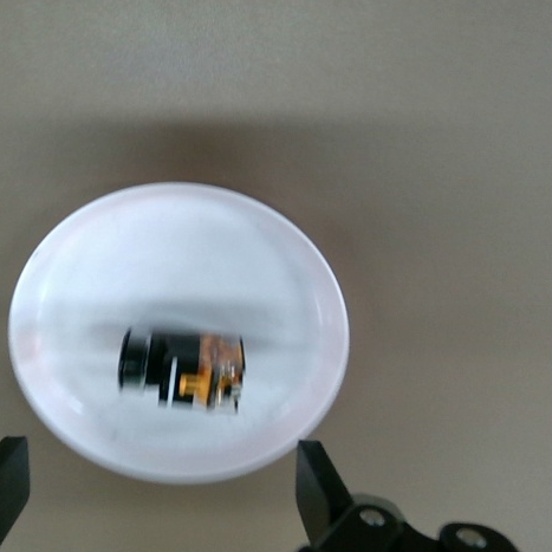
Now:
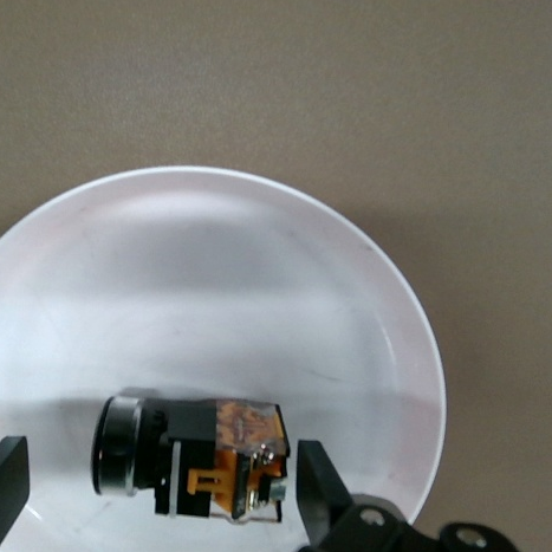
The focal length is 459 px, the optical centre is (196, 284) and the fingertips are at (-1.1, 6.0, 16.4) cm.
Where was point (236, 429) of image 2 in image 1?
[212, 353]
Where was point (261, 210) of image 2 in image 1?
[238, 213]
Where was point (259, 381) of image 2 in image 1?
[229, 320]
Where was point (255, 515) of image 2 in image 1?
[222, 410]
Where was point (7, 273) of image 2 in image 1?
[58, 246]
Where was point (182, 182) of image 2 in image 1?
[185, 192]
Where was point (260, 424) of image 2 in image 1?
[228, 351]
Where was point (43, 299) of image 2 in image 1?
[82, 262]
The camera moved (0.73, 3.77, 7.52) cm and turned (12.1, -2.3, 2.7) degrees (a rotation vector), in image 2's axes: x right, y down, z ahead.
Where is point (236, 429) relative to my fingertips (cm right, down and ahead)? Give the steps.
Match in image 1: (212, 353)
Lens distortion: small
With the camera's turn undone = (212, 353) rotated by (-12.1, 2.3, -2.7) degrees = (238, 456)
Parallax in y = 456 - 429 = 27 px
Pixels from centre = 456 - 284 = 172 px
Depth = (focal length * move down - pixels from centre * move ahead) / parallax = (459 * 3.77 - 172 * 7.52) / 27 = (1730.43 - 1293.44) / 27 = 436.99 / 27 = 16.2 cm
Right of the camera = (x - centre x) * depth / focal length = (236 - 196) * 16.2 / 459 = 1.4 cm
Down from the camera = (y - centre y) * depth / focal length = (429 - 284) * 16.2 / 459 = 5.1 cm
From the fingertips = (right, down, depth) - fingertips = (1.4, 5.1, 16.2) - (-1.1, 6.0, 16.4) = (2.5, -0.9, -0.2) cm
Between the fingers? maybe
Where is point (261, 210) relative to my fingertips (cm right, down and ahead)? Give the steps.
Match in image 1: (238, 213)
Lens distortion: small
With the camera's turn undone = (238, 213) rotated by (-12.1, 2.3, -2.7) degrees = (255, 308)
Parallax in y = 308 - 210 = 98 px
Pixels from centre = 308 - 284 = 24 px
Depth = (focal length * move down - pixels from centre * move ahead) / parallax = (459 * 3.77 - 24 * 7.52) / 98 = (1730.43 - 180.48) / 98 = 1549.95 / 98 = 15.8 cm
Right of the camera = (x - centre x) * depth / focal length = (261 - 196) * 15.8 / 459 = 2.2 cm
Down from the camera = (y - centre y) * depth / focal length = (210 - 284) * 15.8 / 459 = -2.5 cm
From the fingertips = (right, down, depth) - fingertips = (2.2, -2.5, 15.8) - (-1.1, 6.0, 16.4) = (3.3, -8.5, -0.6) cm
Between the fingers? no
